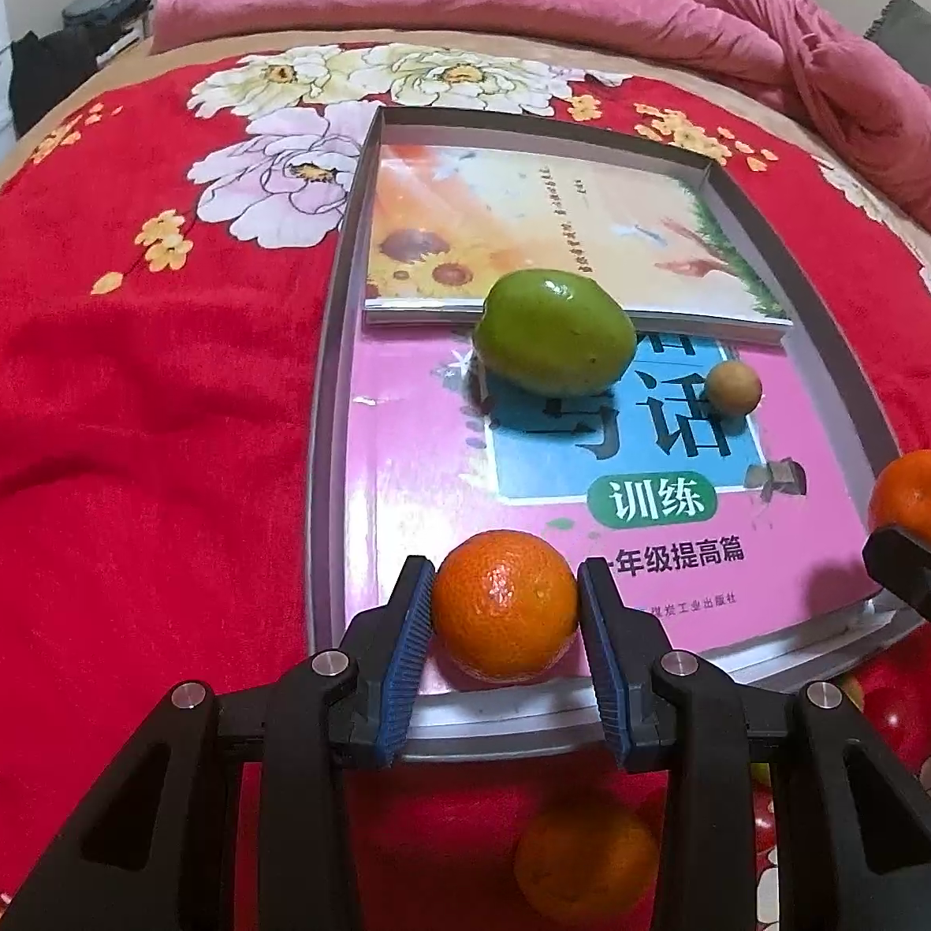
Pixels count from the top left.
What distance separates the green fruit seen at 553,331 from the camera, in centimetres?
The green fruit seen at 553,331 sits about 14.6 centimetres away.

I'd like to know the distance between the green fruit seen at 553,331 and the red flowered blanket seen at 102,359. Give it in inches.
Approximately 7.0 inches.

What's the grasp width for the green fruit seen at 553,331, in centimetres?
Just about 5.1 centimetres.

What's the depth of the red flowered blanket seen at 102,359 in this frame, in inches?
It's about 5.6 inches away.

